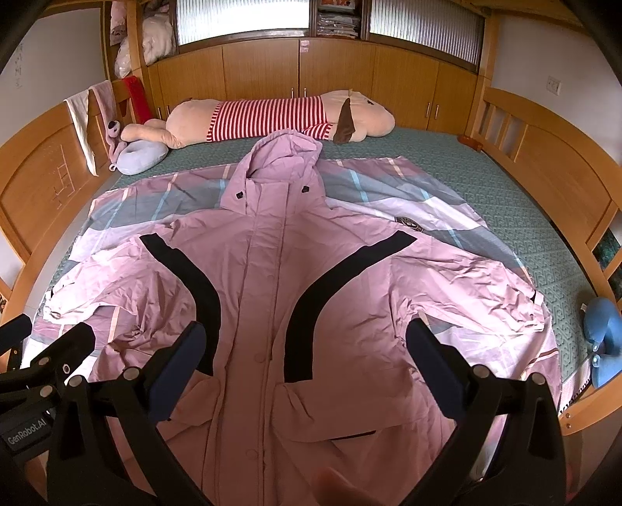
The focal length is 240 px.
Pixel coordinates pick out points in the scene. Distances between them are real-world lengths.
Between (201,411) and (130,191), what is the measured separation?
2.601 feet

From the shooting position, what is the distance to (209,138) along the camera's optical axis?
905mm

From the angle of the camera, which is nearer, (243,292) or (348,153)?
(243,292)

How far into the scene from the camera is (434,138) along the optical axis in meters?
1.045

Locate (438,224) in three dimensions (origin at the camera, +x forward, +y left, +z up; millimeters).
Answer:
(566, -346, 79)

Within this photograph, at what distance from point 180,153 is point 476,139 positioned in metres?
1.604

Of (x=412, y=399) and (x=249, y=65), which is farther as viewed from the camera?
(x=249, y=65)

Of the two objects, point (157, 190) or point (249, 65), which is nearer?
point (157, 190)

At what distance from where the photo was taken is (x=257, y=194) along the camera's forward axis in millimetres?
535

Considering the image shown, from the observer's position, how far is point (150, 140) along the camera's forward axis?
0.806 m

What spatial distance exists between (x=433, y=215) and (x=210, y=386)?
63.9 cm

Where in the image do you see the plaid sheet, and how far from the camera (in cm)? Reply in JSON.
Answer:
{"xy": [369, 183], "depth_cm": 67.1}

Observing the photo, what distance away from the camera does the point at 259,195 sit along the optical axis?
0.537 meters

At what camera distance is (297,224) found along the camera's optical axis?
1.702ft

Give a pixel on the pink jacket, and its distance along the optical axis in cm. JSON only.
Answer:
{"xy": [280, 296], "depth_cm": 40.8}

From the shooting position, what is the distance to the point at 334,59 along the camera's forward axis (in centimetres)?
88.6

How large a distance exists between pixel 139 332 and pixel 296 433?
11.66 inches

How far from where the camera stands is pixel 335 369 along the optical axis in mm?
308

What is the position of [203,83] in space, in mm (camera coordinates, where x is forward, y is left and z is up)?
(914, 534, 876)
